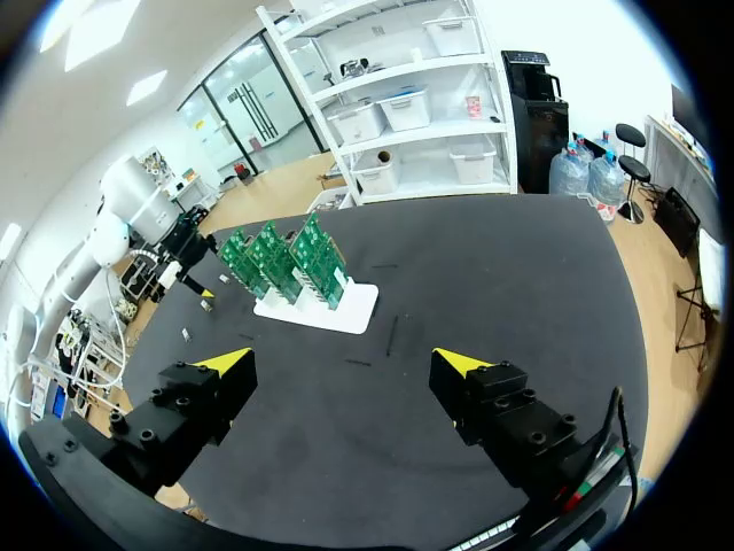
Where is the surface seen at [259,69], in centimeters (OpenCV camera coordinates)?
(-131.1, -283.4, 240.6)

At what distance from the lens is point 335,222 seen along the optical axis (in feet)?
1.730

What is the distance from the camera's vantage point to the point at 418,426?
0.207 meters

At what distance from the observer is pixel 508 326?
0.239 m

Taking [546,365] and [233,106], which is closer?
[546,365]

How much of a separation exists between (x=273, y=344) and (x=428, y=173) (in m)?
1.604

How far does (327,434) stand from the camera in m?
0.234

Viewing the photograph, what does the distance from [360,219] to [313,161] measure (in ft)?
10.223

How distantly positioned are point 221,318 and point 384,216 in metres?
0.402

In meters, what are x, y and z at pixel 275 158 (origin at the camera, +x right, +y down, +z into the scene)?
(-1.290, -1.851, 3.702)

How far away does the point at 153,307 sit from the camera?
81.44 inches

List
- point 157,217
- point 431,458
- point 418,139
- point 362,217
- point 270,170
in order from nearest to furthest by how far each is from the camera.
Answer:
point 431,458
point 157,217
point 362,217
point 418,139
point 270,170

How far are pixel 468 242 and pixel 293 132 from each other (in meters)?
3.711

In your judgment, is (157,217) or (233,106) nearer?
(157,217)

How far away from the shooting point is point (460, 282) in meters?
0.308

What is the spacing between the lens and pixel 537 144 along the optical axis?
100.3cm

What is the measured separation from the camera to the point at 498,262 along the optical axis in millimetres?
302

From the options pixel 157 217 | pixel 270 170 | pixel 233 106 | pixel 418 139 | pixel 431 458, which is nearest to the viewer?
pixel 431 458

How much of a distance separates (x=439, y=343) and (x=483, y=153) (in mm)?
1377

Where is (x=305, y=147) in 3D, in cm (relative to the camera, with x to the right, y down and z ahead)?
(-71.3, -186.7, 339.9)

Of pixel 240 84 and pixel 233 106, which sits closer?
pixel 240 84

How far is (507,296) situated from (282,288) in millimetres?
307

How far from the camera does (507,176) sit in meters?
1.276
